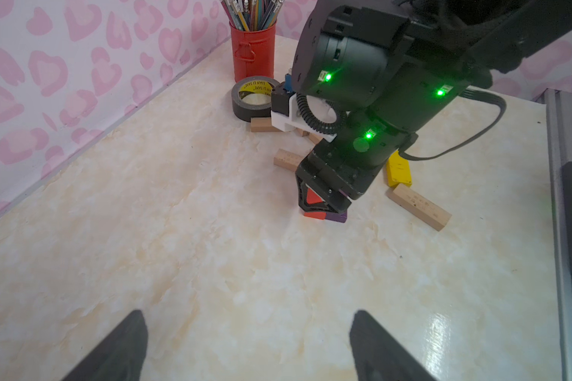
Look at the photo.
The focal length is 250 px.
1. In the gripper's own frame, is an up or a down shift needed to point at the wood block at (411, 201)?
Down.
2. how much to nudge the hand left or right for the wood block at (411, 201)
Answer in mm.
236 millimeters right.
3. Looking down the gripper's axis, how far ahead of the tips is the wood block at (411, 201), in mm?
About 252 millimeters.
